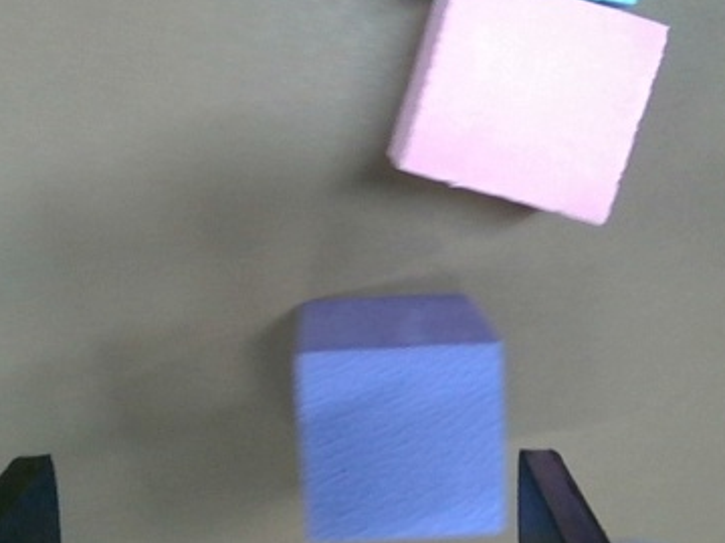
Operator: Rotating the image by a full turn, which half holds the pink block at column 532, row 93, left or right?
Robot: Right
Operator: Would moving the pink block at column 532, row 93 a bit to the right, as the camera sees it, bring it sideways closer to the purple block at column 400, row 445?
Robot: No
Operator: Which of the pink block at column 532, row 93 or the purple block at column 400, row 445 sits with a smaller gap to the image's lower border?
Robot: The purple block
